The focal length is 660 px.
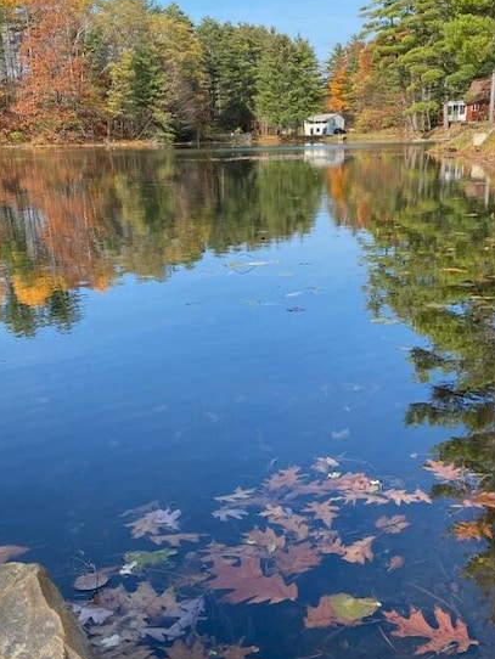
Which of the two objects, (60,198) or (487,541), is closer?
(487,541)

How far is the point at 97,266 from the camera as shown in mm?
10329

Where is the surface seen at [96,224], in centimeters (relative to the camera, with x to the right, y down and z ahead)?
(-312, -216, 1432)

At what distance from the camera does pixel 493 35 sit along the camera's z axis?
3330 centimetres

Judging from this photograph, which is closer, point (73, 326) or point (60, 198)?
point (73, 326)

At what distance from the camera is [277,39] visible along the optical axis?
70489 millimetres

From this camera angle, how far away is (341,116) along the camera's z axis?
3073 inches

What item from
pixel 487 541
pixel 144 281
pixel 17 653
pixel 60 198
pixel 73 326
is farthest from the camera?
pixel 60 198

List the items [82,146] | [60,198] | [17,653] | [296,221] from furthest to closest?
1. [82,146]
2. [60,198]
3. [296,221]
4. [17,653]

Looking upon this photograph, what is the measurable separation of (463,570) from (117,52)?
208 feet

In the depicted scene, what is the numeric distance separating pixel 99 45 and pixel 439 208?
5119cm

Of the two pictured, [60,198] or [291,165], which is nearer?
[60,198]

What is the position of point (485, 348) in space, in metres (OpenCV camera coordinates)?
(2.04, 0.16, 5.56)

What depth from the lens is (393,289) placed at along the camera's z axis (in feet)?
26.5

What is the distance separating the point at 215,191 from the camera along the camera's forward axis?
20.3 metres

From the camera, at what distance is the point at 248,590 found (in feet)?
9.00

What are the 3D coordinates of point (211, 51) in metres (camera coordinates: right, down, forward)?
(-3.54, -28.01, 70.85)

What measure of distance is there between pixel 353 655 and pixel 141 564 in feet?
3.51

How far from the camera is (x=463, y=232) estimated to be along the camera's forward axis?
1147 cm

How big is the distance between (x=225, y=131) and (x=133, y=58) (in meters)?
19.5

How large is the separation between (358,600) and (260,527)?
69 cm

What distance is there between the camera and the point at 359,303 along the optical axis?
767cm

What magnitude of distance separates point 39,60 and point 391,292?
55687 mm
